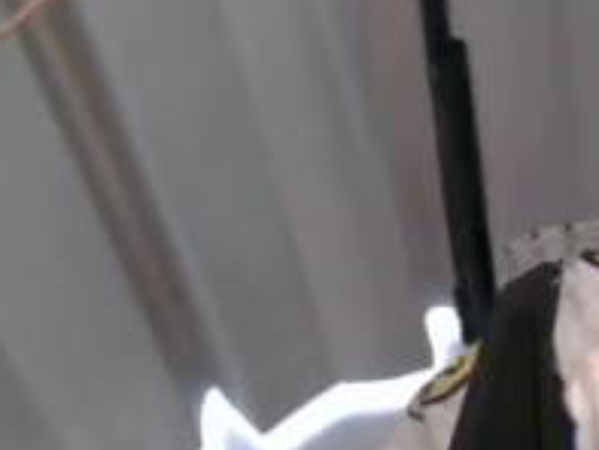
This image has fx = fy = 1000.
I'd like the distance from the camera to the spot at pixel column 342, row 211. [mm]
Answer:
1193 millimeters
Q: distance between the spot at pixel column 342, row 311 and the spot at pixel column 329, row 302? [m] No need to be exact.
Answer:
0.02 meters
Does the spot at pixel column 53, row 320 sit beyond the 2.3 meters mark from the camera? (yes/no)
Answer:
no
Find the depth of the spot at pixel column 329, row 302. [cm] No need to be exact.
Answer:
126 centimeters
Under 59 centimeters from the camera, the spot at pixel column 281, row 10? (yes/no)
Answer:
no
